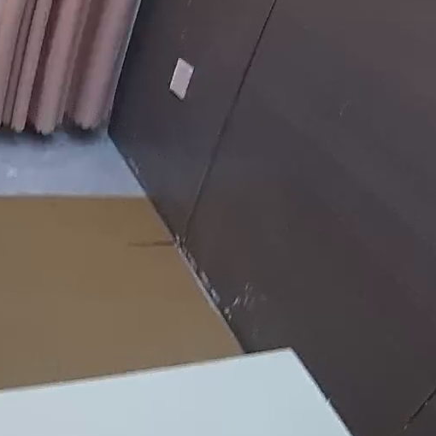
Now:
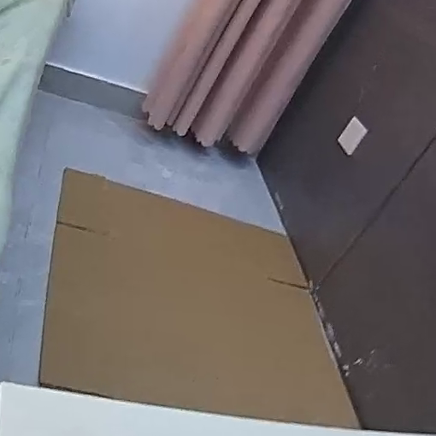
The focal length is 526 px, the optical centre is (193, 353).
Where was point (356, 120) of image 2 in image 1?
[181, 61]
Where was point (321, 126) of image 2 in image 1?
[153, 78]
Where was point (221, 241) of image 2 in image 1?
[74, 222]
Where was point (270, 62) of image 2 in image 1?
[89, 33]
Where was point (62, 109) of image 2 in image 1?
out of view
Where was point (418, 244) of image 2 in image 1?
[261, 164]
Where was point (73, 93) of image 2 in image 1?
out of view
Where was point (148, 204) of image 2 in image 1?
out of view
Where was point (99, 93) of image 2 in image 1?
out of view
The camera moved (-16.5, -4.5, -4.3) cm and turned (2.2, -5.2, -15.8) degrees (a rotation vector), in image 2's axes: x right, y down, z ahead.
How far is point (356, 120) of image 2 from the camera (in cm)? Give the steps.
Same point in image 1: (181, 61)
Lens distortion: too large to triangulate
Estimated depth ~ 131.9 cm
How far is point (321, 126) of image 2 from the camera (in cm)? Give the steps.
Same point in image 1: (153, 78)
Lens distortion: too large to triangulate
Estimated depth ~ 147.6 cm
